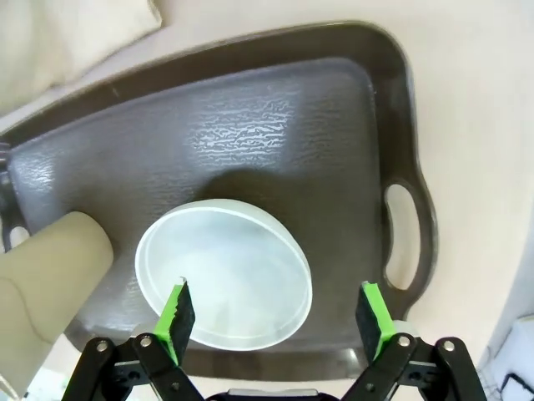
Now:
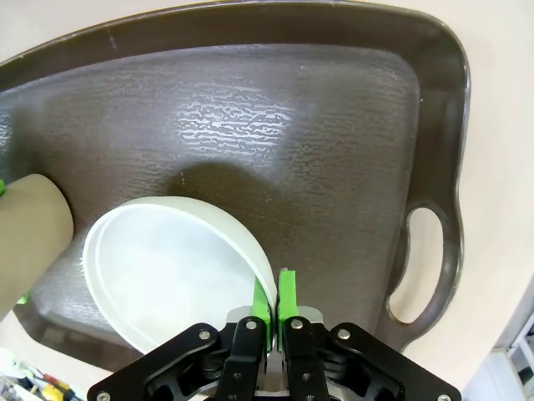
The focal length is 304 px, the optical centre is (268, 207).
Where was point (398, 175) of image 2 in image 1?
[369, 161]
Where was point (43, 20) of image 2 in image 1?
[52, 77]
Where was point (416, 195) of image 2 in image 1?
[387, 174]
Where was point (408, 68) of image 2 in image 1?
[358, 68]
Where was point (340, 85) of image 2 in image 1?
[303, 95]
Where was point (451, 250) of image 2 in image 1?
[425, 220]
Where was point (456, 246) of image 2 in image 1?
[428, 216]
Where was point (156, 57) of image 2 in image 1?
[153, 97]
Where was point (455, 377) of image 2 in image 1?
[472, 341]
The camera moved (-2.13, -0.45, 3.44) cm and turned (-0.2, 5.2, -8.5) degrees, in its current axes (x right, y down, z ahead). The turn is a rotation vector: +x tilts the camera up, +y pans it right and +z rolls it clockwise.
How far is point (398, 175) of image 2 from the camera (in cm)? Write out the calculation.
In image 1: (369, 161)
Lens distortion: too large to triangulate
Depth by eye ≈ 16.1 cm
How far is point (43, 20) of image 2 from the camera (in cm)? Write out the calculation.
In image 1: (52, 77)
Lens distortion: too large to triangulate
Depth by eye ≈ 13.9 cm
